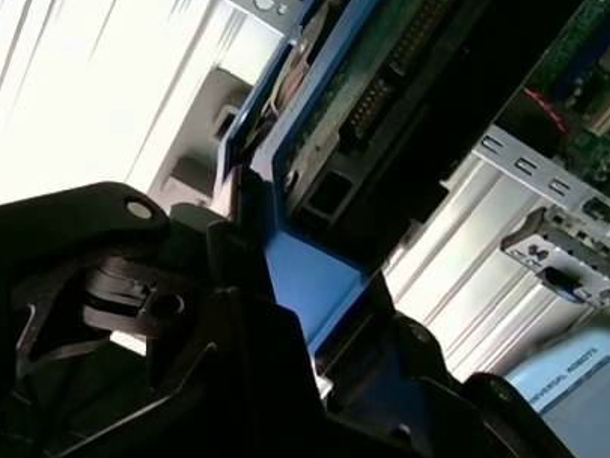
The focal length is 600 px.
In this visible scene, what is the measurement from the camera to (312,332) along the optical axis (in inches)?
5.37

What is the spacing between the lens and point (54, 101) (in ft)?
1.500

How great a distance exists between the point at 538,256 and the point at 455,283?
6.48 inches

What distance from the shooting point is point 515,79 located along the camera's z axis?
0.394 feet

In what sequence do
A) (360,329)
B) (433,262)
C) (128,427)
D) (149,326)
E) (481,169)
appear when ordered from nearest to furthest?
(128,427)
(149,326)
(360,329)
(481,169)
(433,262)

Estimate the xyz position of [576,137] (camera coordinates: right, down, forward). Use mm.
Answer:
(201, -67, 469)

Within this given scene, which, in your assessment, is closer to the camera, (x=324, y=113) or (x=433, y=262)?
(x=324, y=113)

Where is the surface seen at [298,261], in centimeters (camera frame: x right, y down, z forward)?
(-0.1, 0.7, 12.9)

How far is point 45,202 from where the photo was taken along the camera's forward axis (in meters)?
0.095

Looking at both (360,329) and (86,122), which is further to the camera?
(86,122)

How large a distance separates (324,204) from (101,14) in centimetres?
36.9

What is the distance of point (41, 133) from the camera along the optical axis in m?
0.468

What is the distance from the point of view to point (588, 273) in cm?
38.7

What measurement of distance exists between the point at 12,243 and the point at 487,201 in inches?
18.50

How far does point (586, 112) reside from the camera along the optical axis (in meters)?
0.456

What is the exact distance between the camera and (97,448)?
0.067m

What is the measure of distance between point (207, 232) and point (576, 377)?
0.520 m

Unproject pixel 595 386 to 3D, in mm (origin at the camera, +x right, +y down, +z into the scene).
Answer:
(265, 145, 556)

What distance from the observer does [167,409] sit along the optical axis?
7.7cm

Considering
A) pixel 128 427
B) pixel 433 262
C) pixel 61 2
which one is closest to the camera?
pixel 128 427

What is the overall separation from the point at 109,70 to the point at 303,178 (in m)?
0.362

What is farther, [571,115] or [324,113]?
[571,115]

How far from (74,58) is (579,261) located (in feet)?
1.241
